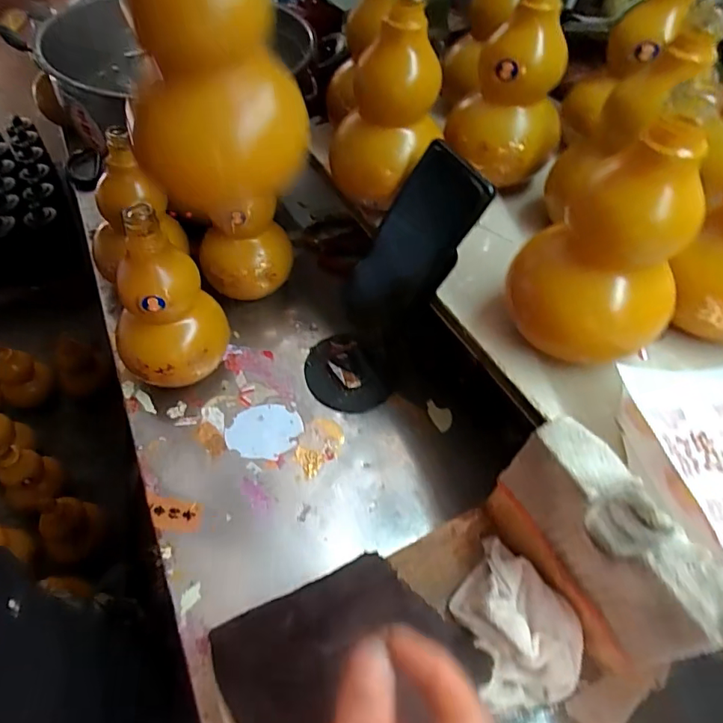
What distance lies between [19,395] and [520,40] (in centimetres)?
102.1

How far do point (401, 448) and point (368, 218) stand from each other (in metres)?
0.216

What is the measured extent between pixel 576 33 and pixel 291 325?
44.7cm

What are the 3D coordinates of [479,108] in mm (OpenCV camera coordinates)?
(104, -228, 463)

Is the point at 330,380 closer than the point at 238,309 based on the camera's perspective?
Yes

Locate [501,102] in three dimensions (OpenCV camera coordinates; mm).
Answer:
(121, -230, 459)

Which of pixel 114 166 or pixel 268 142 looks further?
pixel 114 166

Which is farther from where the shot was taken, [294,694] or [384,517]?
[384,517]

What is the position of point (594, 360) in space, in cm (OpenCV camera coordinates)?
(15.6, -0.1, 36.9)

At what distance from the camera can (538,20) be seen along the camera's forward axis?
410 millimetres

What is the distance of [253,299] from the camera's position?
21.94 inches

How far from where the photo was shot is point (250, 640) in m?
0.327

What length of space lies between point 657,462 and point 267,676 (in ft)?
0.903

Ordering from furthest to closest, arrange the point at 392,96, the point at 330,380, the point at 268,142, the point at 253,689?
the point at 330,380
the point at 392,96
the point at 253,689
the point at 268,142

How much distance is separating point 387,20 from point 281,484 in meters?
0.379

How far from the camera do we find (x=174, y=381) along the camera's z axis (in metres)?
0.451

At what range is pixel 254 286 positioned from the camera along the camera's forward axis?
1.759 ft

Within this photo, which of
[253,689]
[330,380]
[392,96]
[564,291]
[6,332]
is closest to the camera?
[253,689]

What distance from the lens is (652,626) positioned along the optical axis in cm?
29.6

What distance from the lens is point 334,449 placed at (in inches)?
18.50

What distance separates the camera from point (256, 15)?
267 mm

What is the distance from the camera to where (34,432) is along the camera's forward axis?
920 mm

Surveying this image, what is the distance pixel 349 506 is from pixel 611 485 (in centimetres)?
20.7
